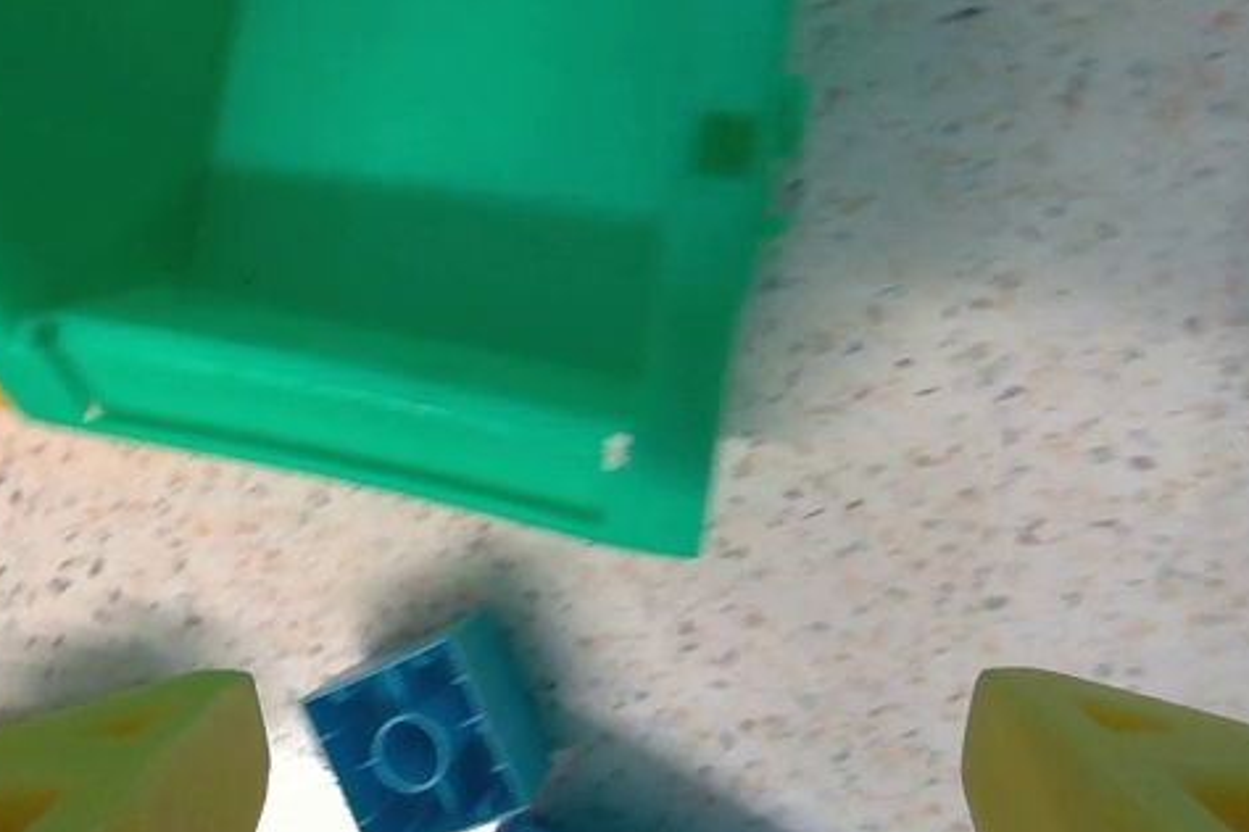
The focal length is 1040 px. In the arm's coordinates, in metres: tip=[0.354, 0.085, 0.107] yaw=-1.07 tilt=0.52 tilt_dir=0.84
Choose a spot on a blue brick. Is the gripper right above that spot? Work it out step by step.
Blue brick: at (420, 749)
Going straight down, the gripper lands at: (711, 542)
Error right in the picture ≈ -0.051 m
Error up in the picture ≈ -0.035 m
Picture right, in the arm's axes = (cos(yaw), sin(yaw)) = (cos(-1.07), sin(-1.07)) = (0.480, -0.877)
Picture up, in the arm's axes = (-sin(yaw), cos(yaw)) = (0.877, 0.480)
Move = error right × picture right + error up × picture up = -0.051 × (0.480, -0.877) + (-0.035) × (0.877, 0.480) = (-0.055, 0.028) m
Target = tip + move = (0.354, 0.085) + (-0.055, 0.028) = (0.299, 0.113) m
Distance to move = √((-0.055)² + 0.028²) = 0.062 m
Lined up (within 0.02 m)? 0.062 ≥ 0.02, so no
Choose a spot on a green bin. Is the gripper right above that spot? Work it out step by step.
Green bin: at (357, 417)
Going straight down, the gripper lands at: (711, 542)
Error right in the picture ≈ -0.050 m
Error up in the picture ≈ 0.025 m
Picture right, in the arm's axes = (cos(yaw), sin(yaw)) = (cos(-1.07), sin(-1.07)) = (0.480, -0.877)
Picture up, in the arm's axes = (-sin(yaw), cos(yaw)) = (0.877, 0.480)
Move = error right × picture right + error up × picture up = -0.050 × (0.480, -0.877) + 0.025 × (0.877, 0.480) = (-0.002, 0.056) m
Target = tip + move = (0.354, 0.085) + (-0.002, 0.056) = (0.352, 0.141) m
Distance to move = √((-0.002)² + 0.056²) = 0.056 m
Lined up (within 0.02 m)? 0.056 ≥ 0.02, so no
